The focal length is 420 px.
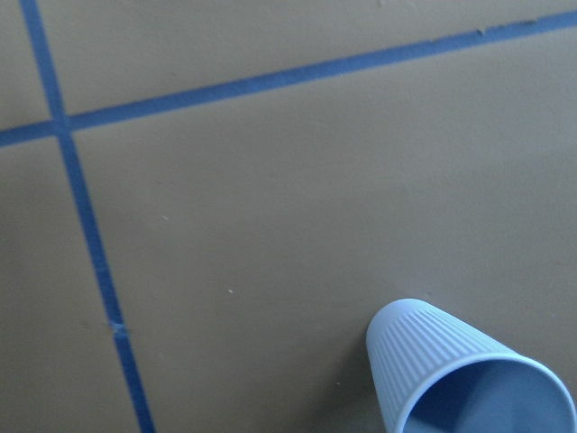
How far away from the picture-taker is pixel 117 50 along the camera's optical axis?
0.252 meters

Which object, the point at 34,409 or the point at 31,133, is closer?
the point at 31,133

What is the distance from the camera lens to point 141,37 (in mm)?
252

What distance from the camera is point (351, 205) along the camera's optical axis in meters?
0.273

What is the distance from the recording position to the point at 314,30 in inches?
10.12

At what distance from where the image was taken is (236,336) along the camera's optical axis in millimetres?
280

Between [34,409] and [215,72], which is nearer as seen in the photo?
[215,72]

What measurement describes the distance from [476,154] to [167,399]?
0.262 meters

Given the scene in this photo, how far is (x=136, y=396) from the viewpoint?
0.924 feet

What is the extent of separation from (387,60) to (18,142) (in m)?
0.233

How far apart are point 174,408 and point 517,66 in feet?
1.044

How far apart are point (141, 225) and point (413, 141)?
182mm

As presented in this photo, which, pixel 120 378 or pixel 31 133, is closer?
pixel 31 133

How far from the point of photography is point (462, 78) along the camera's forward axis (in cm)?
26.6

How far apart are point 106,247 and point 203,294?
6.8 cm

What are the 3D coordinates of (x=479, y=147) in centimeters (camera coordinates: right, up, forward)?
(12.4, 4.6, 27.3)

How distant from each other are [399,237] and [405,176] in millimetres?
40

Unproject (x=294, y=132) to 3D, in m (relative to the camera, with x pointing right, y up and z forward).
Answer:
(0.003, 0.055, 0.265)

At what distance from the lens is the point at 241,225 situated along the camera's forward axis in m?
0.271

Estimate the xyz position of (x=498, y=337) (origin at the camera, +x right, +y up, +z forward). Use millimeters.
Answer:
(146, -83, 292)

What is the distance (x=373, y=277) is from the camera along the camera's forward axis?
0.281 metres
